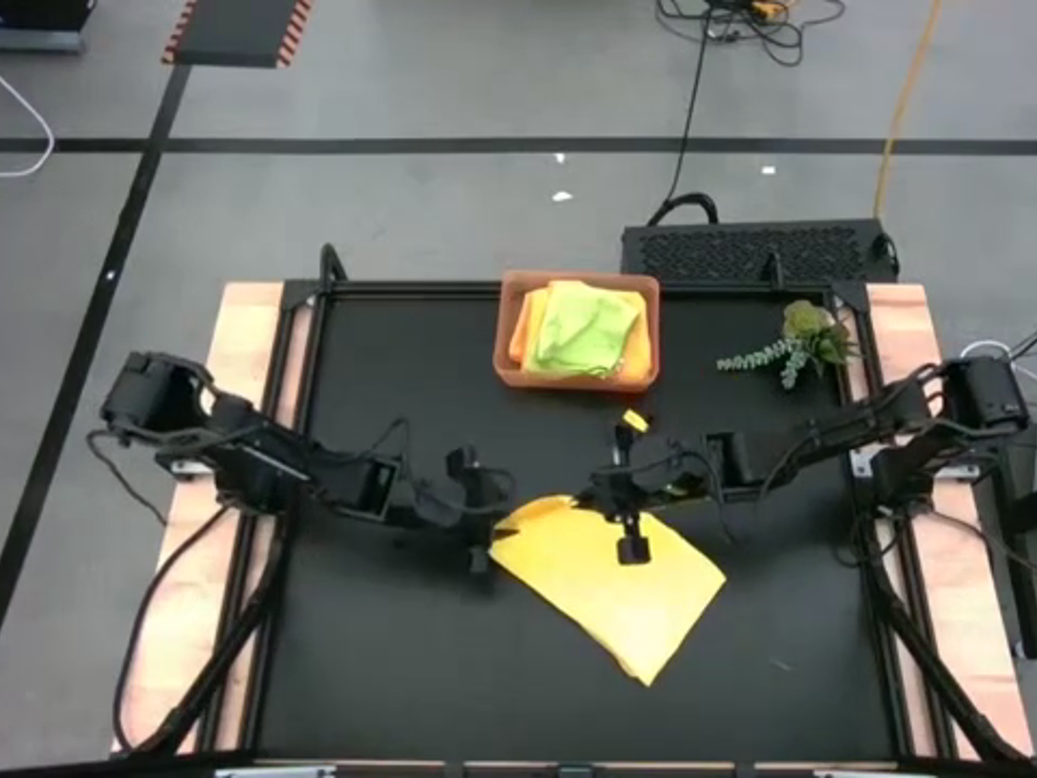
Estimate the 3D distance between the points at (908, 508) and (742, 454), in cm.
29.4
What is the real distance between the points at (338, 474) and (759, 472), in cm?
48.2
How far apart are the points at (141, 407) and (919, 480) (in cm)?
89.2
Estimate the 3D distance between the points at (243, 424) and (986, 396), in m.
0.741
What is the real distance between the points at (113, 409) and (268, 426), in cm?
14.1
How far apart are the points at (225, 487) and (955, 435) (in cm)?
85.2
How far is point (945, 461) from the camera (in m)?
0.810
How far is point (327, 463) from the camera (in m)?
0.794
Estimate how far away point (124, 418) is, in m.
0.669
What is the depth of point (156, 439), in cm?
67.4
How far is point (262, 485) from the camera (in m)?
0.911
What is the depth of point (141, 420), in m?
0.668
